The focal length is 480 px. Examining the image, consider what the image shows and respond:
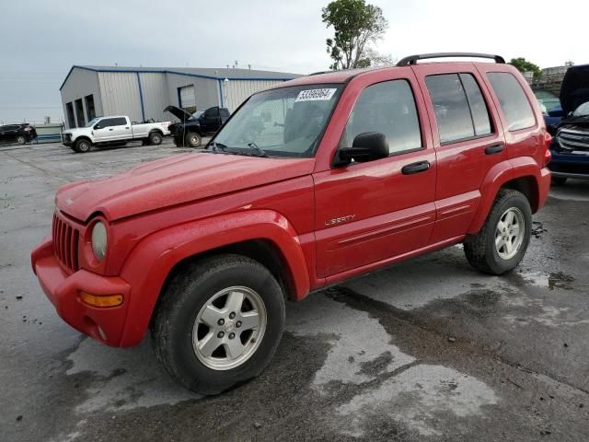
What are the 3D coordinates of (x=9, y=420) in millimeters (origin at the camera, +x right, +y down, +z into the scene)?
(-1553, 1086, 2623)

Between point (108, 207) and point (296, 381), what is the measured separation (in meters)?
1.46

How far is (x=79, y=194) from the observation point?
3.01m

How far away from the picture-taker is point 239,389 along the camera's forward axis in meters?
2.82

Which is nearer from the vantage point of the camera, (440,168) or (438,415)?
(438,415)

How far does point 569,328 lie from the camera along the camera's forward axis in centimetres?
335

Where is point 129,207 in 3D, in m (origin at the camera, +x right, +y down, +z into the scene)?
(-0.85, -0.07, 2.47)

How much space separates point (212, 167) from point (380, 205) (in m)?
1.16

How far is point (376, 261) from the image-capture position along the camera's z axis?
3.41 meters

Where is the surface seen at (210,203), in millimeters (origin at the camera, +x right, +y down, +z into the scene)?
(-461, -93, 2635)

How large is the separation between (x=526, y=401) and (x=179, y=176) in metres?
2.30

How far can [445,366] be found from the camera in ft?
9.62

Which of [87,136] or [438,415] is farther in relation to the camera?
[87,136]

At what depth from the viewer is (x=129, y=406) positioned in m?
2.71

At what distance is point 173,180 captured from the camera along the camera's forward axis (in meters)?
2.78

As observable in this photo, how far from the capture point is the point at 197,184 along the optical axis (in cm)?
267

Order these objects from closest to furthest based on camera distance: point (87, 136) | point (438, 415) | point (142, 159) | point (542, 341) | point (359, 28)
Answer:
point (438, 415) → point (542, 341) → point (142, 159) → point (87, 136) → point (359, 28)

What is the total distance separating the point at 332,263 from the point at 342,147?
76 centimetres

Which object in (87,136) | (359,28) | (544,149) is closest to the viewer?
(544,149)

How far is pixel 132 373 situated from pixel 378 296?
2.02 m

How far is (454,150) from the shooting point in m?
3.66

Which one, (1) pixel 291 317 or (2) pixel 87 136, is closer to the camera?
(1) pixel 291 317

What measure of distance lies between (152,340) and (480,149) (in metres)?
2.84
